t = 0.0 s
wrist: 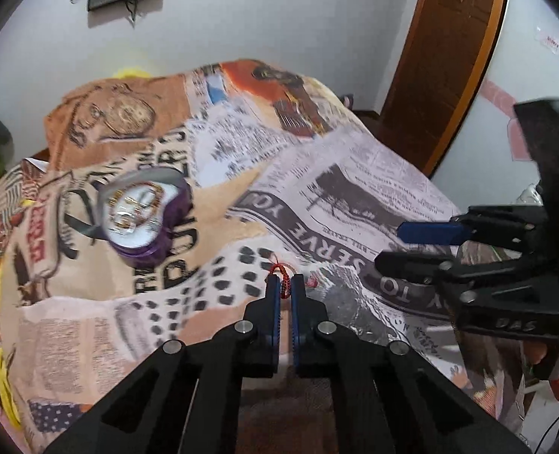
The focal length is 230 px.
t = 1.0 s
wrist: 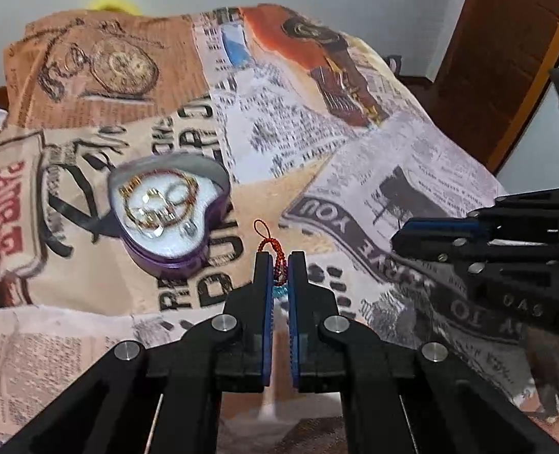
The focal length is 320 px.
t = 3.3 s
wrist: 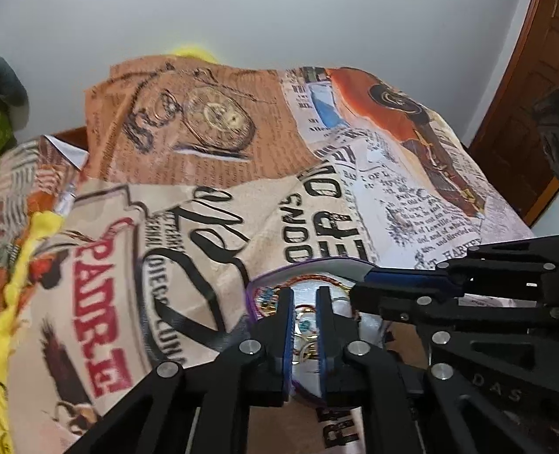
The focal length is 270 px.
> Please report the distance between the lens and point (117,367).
~12.4 cm
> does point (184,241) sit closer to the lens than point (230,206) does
Yes
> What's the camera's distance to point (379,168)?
~30.8 cm
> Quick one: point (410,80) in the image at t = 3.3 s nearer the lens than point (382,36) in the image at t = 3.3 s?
No
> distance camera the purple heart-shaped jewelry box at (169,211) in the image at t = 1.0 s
~22.8 cm
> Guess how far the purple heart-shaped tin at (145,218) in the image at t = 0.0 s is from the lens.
~18.8 cm
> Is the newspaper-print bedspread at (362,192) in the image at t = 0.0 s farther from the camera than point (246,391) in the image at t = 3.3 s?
Yes
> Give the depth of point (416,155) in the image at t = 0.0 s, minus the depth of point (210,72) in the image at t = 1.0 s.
114.6 cm
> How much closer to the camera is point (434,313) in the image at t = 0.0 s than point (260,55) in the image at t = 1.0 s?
45.3 cm
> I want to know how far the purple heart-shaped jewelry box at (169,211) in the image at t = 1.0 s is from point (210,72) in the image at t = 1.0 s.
~41.6 cm
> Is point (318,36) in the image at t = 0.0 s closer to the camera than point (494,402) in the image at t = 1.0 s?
No
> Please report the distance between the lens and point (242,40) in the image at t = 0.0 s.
~102.3 cm
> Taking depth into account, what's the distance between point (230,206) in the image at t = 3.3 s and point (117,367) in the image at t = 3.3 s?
~19.5 cm
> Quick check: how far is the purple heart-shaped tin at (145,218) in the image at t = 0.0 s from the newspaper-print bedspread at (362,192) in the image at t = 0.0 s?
~23.0 cm
